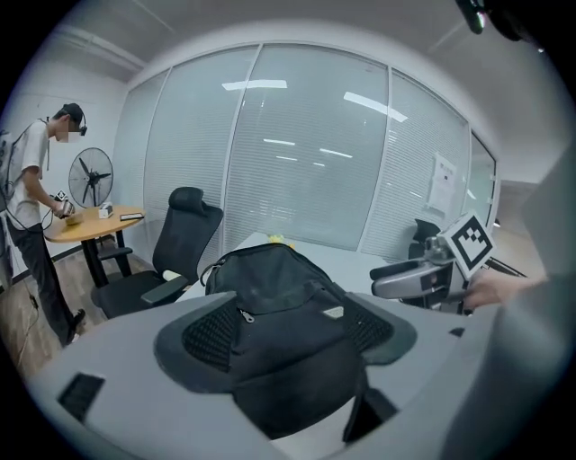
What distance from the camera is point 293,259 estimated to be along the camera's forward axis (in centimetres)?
40.3

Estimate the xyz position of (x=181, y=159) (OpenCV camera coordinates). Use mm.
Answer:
(-923, -594, 894)

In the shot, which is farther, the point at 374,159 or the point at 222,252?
the point at 222,252

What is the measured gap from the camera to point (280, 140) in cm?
82.6

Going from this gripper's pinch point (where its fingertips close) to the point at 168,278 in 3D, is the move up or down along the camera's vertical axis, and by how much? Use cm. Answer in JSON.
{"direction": "down", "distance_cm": 27.2}

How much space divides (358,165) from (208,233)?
3.580ft

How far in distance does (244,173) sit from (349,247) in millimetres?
952

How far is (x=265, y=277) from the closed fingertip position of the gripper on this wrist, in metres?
0.26

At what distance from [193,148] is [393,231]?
172.6 centimetres

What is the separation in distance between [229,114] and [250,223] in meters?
0.86

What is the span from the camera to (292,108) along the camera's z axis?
0.75 m

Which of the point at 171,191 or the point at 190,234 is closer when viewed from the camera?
the point at 190,234

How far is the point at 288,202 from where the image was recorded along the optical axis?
93.6 centimetres

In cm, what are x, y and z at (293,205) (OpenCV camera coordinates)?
(2.7, -16.7, 93.7)

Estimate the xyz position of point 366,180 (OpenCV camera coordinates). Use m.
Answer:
(0.534, -0.342, 0.841)

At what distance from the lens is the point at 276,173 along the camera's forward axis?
89.1 centimetres

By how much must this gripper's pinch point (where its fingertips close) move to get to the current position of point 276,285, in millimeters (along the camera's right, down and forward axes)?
(-42, 89, 216)

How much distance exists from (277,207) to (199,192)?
53.3cm

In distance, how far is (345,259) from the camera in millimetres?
825

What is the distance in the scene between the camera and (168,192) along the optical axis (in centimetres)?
98.0

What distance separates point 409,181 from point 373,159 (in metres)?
0.36

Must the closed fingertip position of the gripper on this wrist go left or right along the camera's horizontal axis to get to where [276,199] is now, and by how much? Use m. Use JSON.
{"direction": "left", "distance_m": 0.102}

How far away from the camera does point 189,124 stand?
80.9 centimetres

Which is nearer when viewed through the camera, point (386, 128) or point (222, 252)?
point (386, 128)

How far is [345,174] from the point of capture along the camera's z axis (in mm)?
848
